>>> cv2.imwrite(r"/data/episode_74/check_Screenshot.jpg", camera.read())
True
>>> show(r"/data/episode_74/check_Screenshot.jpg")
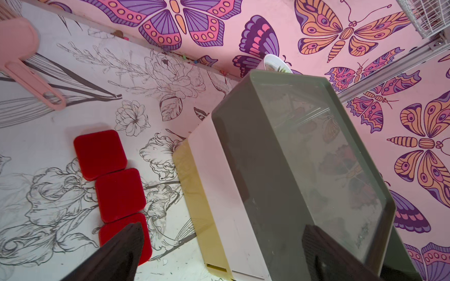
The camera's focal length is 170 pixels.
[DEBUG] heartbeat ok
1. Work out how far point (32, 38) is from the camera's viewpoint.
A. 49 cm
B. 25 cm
B.
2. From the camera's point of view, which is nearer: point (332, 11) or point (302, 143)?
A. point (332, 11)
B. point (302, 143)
B.
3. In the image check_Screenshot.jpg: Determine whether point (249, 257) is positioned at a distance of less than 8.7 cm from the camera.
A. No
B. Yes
A.
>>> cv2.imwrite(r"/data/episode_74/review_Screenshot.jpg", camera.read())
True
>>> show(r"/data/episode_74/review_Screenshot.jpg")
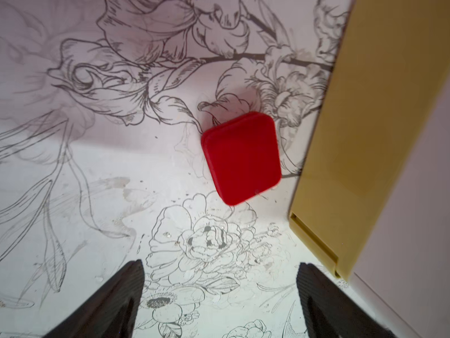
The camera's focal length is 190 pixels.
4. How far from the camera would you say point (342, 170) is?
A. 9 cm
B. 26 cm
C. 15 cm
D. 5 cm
C.
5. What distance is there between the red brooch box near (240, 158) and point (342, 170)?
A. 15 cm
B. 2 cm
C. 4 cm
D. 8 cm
D.
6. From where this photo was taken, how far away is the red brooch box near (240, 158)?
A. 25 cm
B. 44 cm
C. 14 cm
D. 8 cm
C.
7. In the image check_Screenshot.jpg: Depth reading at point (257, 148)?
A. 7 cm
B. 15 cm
B.
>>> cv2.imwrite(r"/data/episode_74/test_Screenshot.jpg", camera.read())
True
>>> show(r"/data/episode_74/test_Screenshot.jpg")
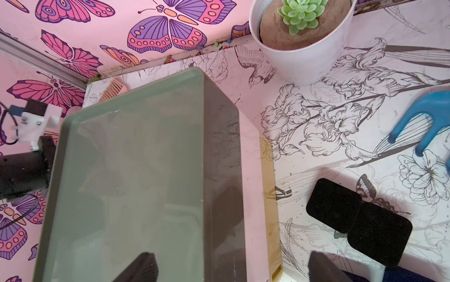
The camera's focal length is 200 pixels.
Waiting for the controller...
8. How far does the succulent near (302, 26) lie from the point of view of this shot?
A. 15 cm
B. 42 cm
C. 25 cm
C.
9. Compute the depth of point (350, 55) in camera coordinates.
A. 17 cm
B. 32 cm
B.
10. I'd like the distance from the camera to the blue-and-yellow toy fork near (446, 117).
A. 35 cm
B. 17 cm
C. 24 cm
C.
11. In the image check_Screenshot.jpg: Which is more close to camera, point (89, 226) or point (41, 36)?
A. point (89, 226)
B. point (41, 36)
A.
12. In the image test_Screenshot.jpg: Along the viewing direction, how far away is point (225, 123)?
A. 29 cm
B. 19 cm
B.
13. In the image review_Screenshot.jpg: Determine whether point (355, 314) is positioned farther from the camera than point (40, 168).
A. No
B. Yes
A.
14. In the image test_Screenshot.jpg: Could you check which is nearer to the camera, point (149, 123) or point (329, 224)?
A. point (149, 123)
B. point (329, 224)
A.
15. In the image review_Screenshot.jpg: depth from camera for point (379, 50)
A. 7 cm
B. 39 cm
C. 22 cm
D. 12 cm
D.
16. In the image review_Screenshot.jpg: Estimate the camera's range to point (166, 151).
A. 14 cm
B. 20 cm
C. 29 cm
A.
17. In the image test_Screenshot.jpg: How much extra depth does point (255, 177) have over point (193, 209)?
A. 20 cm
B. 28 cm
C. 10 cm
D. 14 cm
C.
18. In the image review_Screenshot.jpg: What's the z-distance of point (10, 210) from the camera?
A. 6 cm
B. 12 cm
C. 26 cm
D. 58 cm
B.
